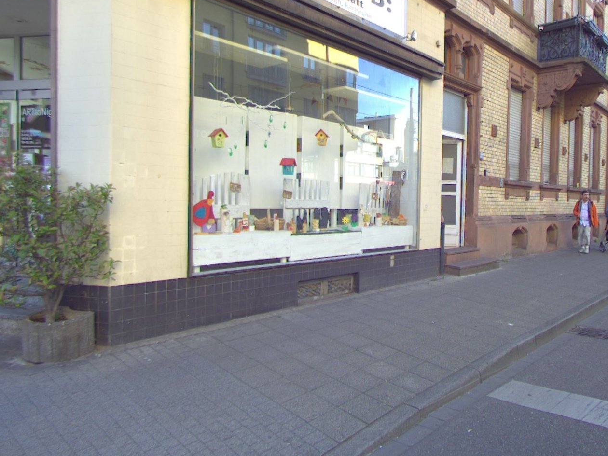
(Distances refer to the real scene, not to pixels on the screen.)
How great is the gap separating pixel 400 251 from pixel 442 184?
174cm

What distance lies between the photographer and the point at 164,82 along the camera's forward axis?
4576 mm

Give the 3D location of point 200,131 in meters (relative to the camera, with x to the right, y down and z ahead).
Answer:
(-1.19, -1.09, 5.68)

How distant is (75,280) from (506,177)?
28.8ft

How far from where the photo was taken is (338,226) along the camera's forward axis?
22.9 ft

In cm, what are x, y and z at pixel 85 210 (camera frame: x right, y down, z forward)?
(-188, -15, 438)

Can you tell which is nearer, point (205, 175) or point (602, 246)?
point (205, 175)

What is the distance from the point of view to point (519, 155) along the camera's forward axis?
11123 millimetres

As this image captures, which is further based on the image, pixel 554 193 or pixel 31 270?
pixel 554 193

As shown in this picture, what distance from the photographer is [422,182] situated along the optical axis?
7636 millimetres

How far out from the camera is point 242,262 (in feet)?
18.3

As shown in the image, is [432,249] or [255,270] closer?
[255,270]

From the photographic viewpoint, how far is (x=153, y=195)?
4571mm

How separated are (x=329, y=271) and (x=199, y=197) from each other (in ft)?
6.08

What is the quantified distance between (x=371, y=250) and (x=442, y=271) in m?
1.75

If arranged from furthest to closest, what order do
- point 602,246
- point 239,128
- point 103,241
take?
point 602,246, point 239,128, point 103,241

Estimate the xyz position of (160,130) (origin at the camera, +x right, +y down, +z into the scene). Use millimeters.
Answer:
(-1317, -874, 4589)

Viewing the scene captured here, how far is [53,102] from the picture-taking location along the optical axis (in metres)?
4.40

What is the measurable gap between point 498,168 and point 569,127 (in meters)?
4.96

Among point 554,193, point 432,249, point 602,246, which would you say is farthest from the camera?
point 602,246

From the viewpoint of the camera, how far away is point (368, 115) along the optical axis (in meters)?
8.57

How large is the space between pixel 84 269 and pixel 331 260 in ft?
9.92

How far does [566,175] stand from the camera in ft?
42.8
